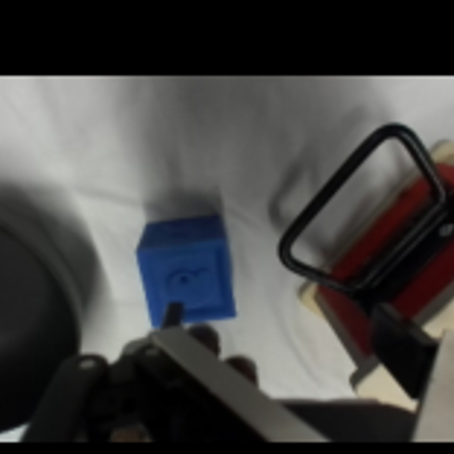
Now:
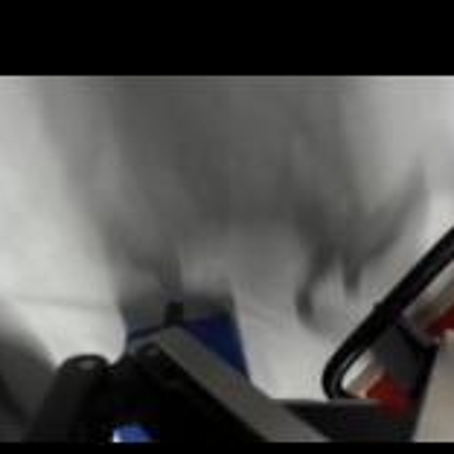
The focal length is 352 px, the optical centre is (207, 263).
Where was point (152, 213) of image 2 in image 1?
[171, 133]
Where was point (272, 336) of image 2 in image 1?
[249, 235]
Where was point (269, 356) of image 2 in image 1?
[247, 252]
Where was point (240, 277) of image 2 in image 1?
[228, 186]
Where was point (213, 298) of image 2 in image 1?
[208, 199]
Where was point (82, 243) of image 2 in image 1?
[122, 151]
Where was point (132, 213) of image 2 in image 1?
[158, 132]
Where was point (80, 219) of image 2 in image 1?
[122, 133]
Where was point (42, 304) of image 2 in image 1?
[90, 194]
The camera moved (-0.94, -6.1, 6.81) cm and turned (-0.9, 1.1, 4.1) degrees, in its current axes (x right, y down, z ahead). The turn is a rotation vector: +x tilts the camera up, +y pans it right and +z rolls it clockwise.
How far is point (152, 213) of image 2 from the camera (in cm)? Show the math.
In image 1: (171, 133)
Lens distortion: small
With the camera's turn undone = (171, 133) rotated by (0.9, -1.1, -4.1) degrees = (154, 130)
Shift in y = 130 − 213 = -83 px
Pixels from centre = 130 − 263 = -133 px
Depth = (focal length × move down − pixels from centre × move ahead) ÷ shift = (352 × (-6.1) − (-133) × 6.81) ÷ (-83) = (-2147.2 − (-905.73)) ÷ (-83) = -1241.47 ÷ (-83) = 15.0 cm
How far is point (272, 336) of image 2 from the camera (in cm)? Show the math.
In image 1: (249, 235)
Lens distortion: small
With the camera's turn undone = (249, 235) rotated by (0.9, -1.1, -4.1) degrees = (240, 227)
Shift in y = 227 − 336 = -109 px
Pixels from centre = 227 − 263 = -36 px
Depth = (focal length × move down − pixels from centre × move ahead) ÷ shift = (352 × (-6.1) − (-36) × 6.81) ÷ (-109) = (-2147.2 − (-245.16)) ÷ (-109) = -1902.04 ÷ (-109) = 17.4 cm
